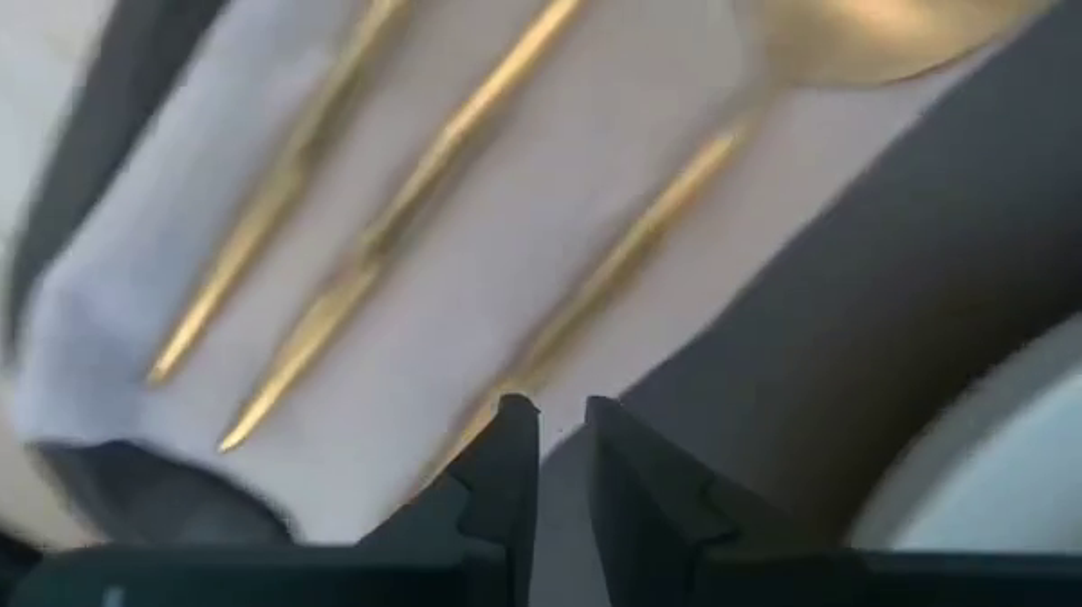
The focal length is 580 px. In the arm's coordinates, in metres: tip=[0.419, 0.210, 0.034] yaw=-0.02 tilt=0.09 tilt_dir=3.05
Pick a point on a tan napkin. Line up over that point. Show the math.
Tan napkin: pixel (467, 235)
Going straight down, the gripper lands at: (561, 360)
Error right in the picture: about -0.021 m
Error up in the picture: about 0.030 m
Picture right, in the arm's axes = (cos(yaw), sin(yaw)) = (cos(-0.02), sin(-0.02)) = (1.000, -0.020)
Picture up, in the arm's axes = (-sin(yaw), cos(yaw)) = (0.020, 1.000)
Move = error right * picture right + error up * picture up = -0.021 * (1.000, -0.020) + 0.030 * (0.020, 1.000) = (-0.020, 0.030) m
New position = tip + move = (0.419, 0.210) + (-0.020, 0.030) = (0.399, 0.240) m
Distance to move = sqrt((-0.020)^2 + 0.030^2) = 0.036 m
Lined up to begin with (within 0.02 m)? 0.036 >= 0.02, so no
